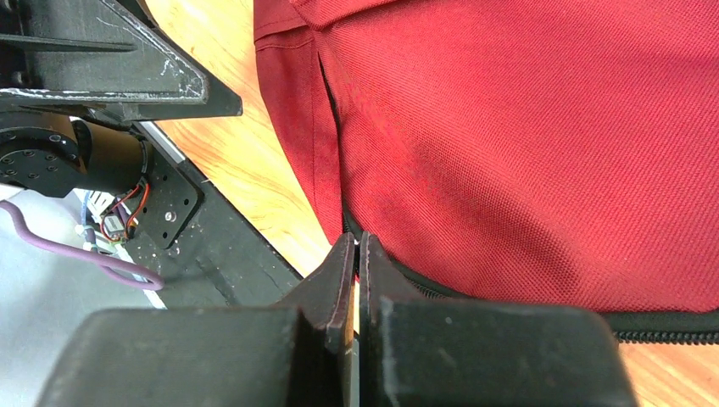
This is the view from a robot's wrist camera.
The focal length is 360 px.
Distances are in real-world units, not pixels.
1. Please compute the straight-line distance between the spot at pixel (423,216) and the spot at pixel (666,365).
~6.1 inches
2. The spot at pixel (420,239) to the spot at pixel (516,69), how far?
~4.3 inches
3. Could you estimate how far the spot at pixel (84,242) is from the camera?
~15.7 inches
